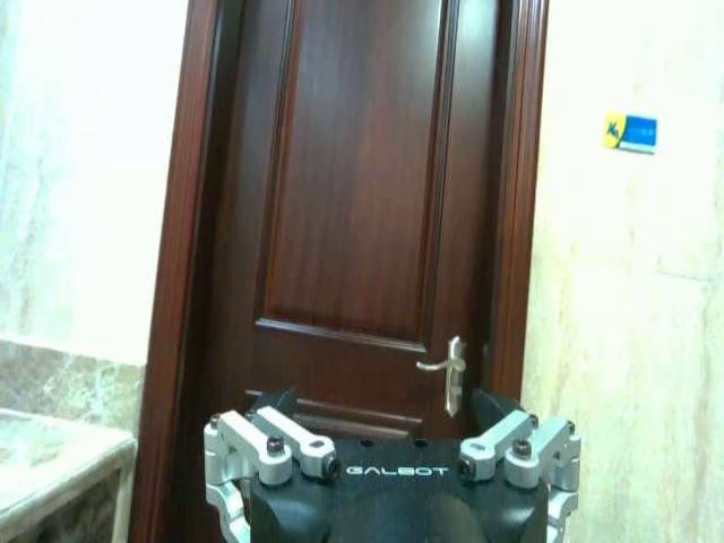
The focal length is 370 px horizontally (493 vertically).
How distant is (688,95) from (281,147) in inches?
37.13

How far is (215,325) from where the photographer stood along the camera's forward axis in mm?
885

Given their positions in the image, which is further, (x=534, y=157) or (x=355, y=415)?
(x=355, y=415)

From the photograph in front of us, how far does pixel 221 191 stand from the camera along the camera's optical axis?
89.1 cm

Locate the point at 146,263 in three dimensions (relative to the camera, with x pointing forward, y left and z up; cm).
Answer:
(81.0, 48.2, 2.4)

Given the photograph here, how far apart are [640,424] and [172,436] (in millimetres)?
994

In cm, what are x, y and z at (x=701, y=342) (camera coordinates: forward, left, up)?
(79.1, -72.6, -10.4)

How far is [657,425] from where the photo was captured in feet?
2.559

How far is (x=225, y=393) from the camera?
2.876 feet

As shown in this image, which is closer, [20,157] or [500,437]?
[500,437]

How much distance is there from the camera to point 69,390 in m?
0.772

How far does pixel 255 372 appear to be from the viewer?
88.1 cm

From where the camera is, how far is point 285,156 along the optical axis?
36.06 inches

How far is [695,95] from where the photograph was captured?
825mm

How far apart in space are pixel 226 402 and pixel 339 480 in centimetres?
83.5

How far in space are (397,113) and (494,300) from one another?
41.7cm

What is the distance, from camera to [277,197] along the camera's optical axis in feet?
2.985

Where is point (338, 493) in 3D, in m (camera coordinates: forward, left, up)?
(0.117, 0.009, -0.051)

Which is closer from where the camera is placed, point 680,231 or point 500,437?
point 500,437

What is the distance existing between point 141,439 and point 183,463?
0.105 metres

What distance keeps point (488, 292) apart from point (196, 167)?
2.227 ft
